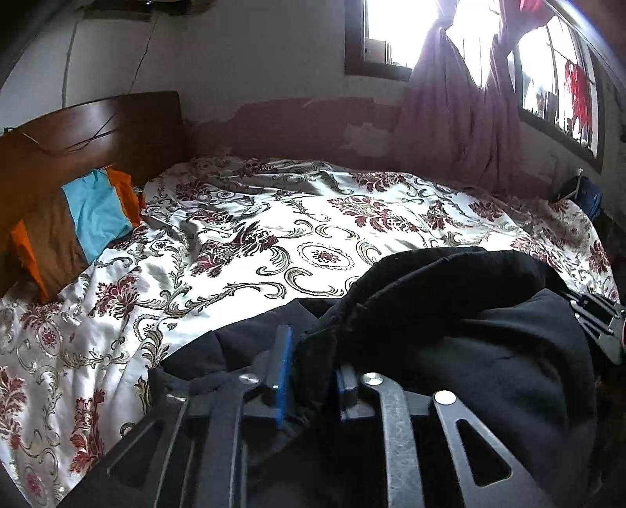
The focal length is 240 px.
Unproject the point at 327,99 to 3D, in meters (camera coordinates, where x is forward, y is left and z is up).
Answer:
(0.884, -0.079, 0.775)

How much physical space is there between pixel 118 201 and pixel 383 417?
832 mm

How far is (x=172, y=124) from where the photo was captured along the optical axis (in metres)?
0.899

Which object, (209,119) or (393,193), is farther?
(209,119)

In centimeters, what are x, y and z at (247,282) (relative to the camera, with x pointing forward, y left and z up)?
(28.1, 7.5, -1.4)

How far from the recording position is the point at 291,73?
2.706 feet

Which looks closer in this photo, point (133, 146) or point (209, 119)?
point (133, 146)

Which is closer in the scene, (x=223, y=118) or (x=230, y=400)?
(x=230, y=400)

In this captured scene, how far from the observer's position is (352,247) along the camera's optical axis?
0.366m

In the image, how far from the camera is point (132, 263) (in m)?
0.437

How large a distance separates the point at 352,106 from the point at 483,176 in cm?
67.8

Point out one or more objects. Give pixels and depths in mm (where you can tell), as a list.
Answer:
- white floral bedspread (274, 233): 387 mm
- large black garment (450, 313)
- wooden headboard (90, 129)

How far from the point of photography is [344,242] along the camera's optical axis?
14.77 inches

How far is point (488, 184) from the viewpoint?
0.837 m

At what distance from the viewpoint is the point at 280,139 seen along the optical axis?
1031 mm

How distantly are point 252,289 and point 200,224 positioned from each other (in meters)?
0.360

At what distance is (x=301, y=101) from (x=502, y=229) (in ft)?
3.184

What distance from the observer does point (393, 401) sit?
66 mm
